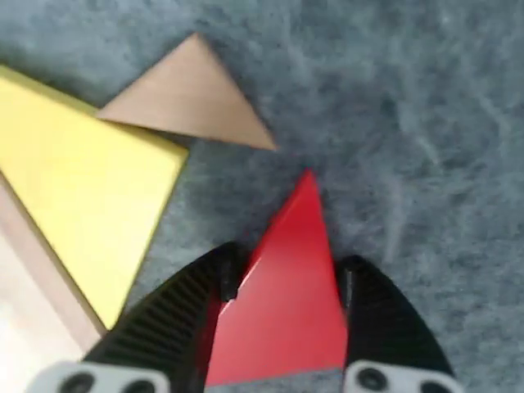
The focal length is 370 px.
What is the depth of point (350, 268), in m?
0.11
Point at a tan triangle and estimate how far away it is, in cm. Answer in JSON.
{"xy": [188, 96], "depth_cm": 9.2}
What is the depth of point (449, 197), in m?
0.11
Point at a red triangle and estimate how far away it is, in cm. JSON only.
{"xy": [282, 327], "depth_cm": 12.1}
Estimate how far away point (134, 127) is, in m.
0.10
